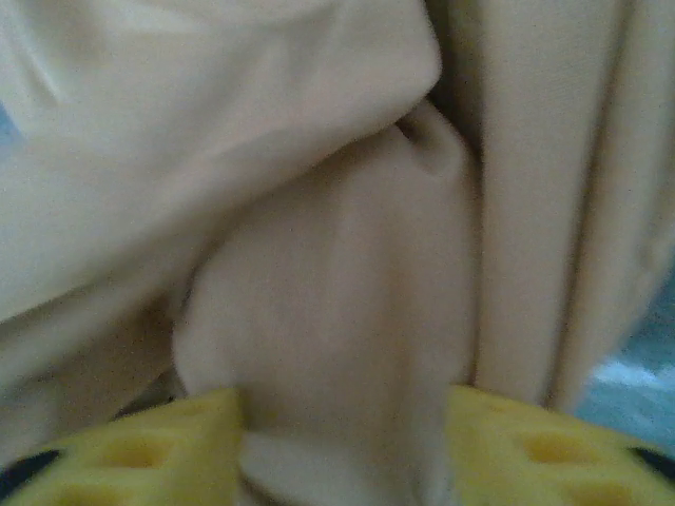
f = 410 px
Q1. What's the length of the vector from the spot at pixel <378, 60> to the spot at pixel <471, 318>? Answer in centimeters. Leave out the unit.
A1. 5.6

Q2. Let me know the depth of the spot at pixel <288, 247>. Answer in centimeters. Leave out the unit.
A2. 9.3

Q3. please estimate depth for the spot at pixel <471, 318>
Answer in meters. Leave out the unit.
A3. 0.086

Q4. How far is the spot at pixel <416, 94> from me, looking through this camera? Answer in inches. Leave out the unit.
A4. 3.2

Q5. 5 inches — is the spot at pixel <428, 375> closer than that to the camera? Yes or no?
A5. Yes.

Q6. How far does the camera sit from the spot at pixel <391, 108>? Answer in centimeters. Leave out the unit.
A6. 8.3

